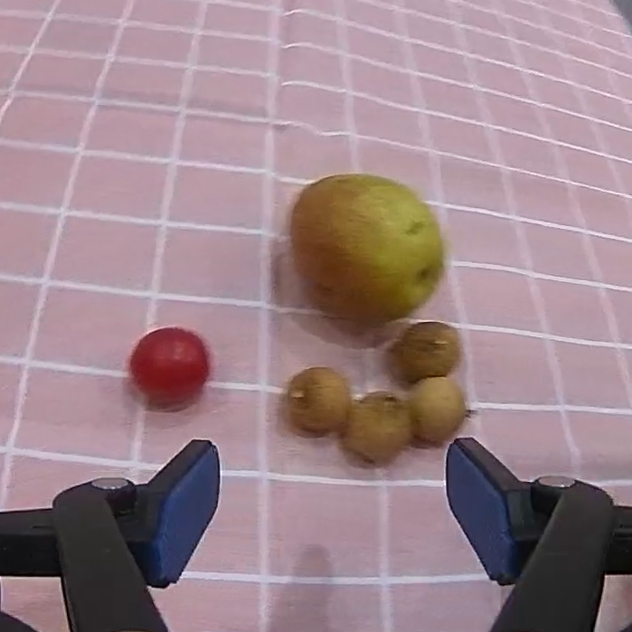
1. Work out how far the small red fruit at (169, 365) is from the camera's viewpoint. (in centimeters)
24.1 centimeters
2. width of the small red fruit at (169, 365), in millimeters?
31 millimeters
